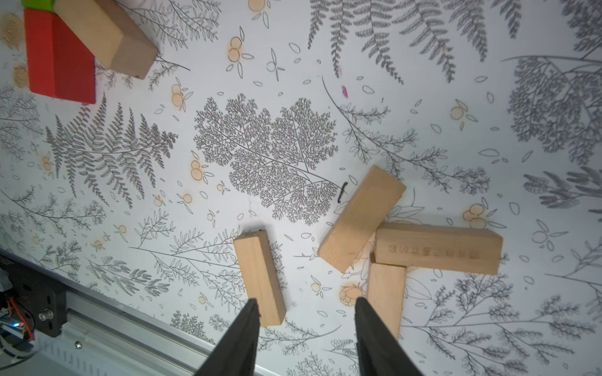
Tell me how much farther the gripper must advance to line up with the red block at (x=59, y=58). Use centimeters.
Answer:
13.0 centimeters.
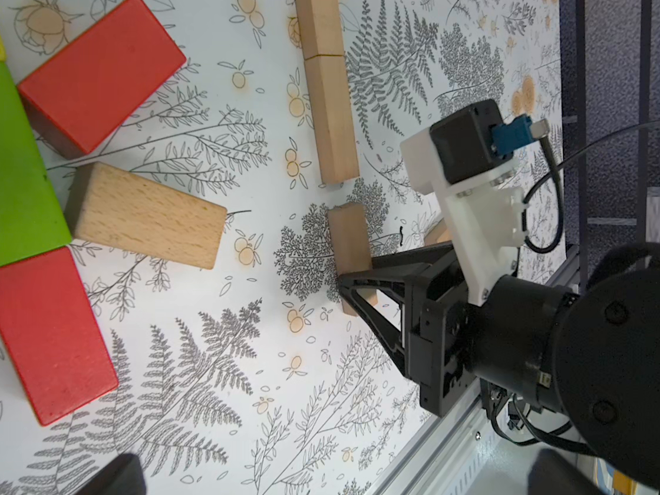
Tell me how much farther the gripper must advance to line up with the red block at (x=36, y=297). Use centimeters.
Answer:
5.6 centimeters.
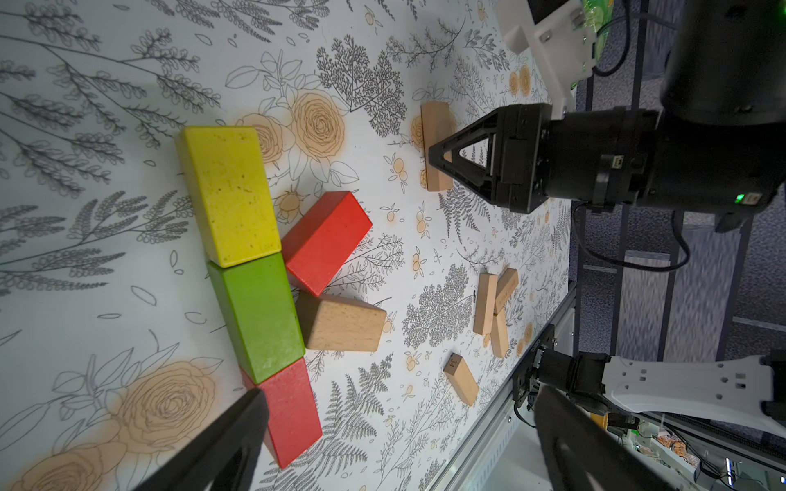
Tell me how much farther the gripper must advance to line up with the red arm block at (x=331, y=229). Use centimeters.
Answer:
9.1 centimeters.
